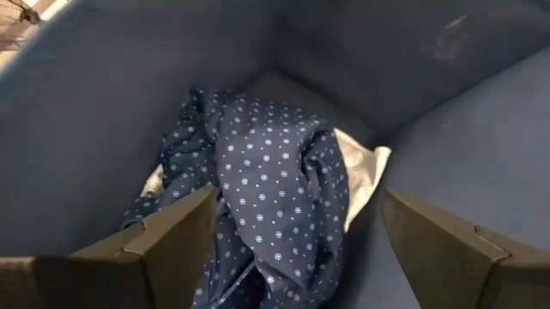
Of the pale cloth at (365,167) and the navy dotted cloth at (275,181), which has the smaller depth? the navy dotted cloth
